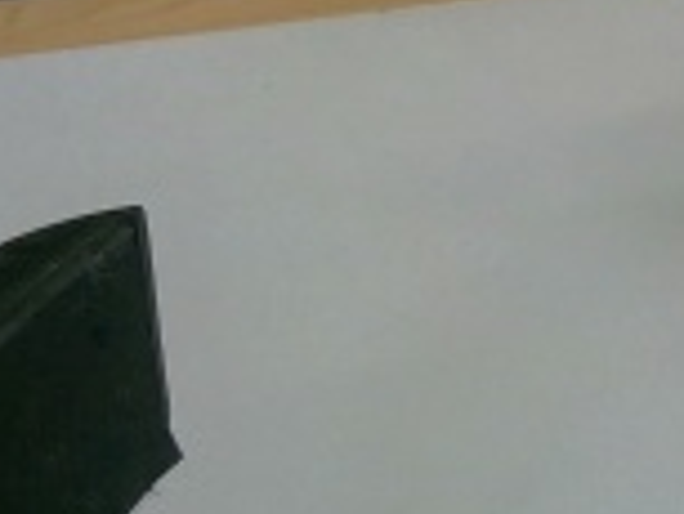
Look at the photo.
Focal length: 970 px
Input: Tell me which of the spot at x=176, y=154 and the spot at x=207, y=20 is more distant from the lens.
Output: spot at x=207, y=20
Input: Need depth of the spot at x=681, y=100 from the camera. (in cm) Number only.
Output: 32.1
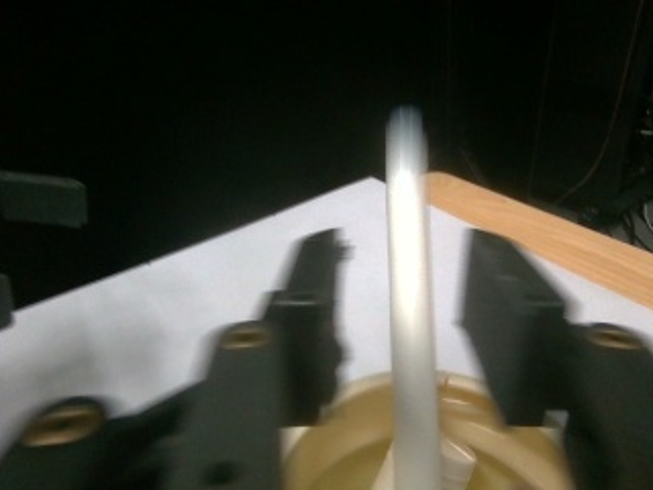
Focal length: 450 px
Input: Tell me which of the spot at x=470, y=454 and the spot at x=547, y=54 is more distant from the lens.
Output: spot at x=547, y=54
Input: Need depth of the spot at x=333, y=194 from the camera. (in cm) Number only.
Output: 47.7
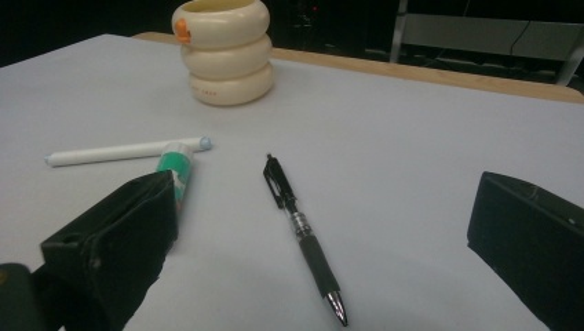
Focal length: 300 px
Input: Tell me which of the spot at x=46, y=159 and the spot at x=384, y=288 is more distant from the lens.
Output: spot at x=46, y=159
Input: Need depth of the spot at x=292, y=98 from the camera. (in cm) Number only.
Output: 35.1
